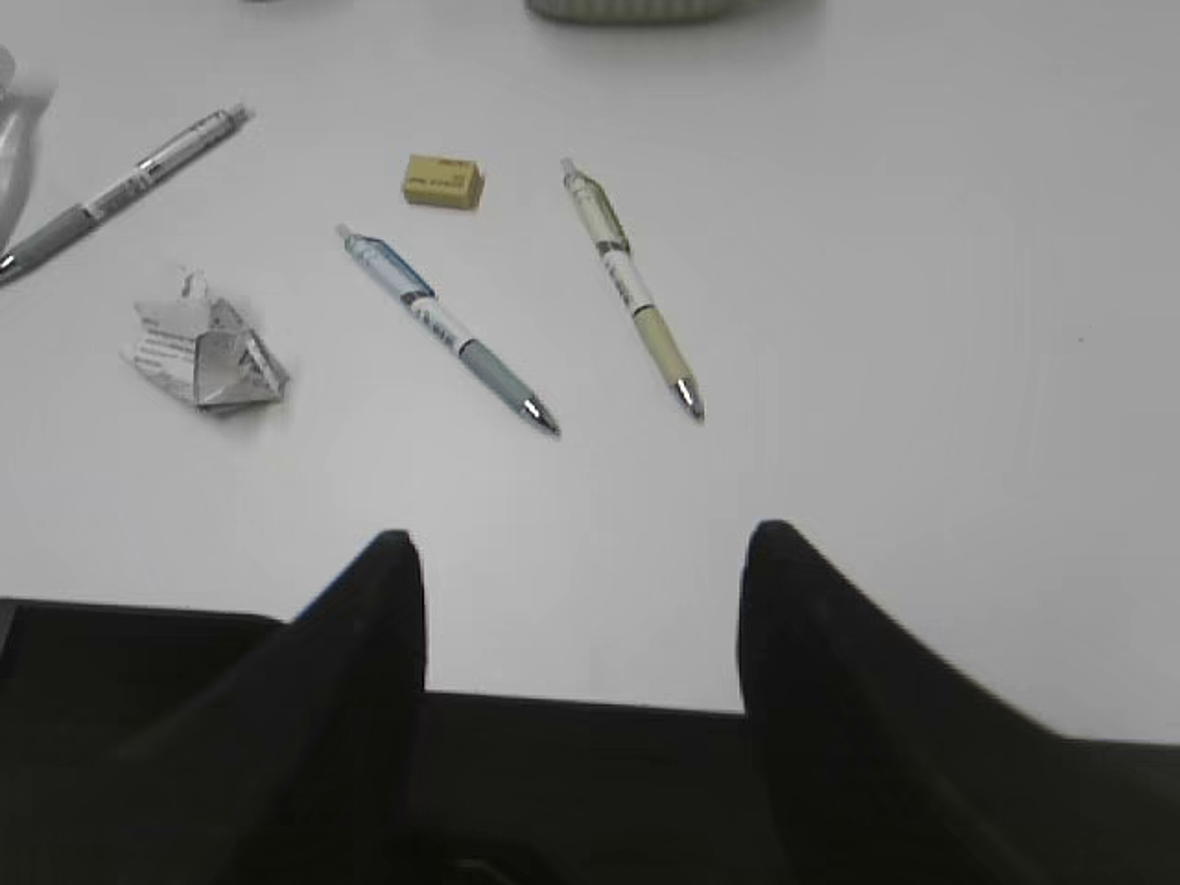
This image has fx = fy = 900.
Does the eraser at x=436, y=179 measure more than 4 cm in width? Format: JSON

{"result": false}

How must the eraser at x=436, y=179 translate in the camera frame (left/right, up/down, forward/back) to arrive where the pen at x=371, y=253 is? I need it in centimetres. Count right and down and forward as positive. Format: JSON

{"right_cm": -2.7, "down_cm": 3.6, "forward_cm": -1.2}

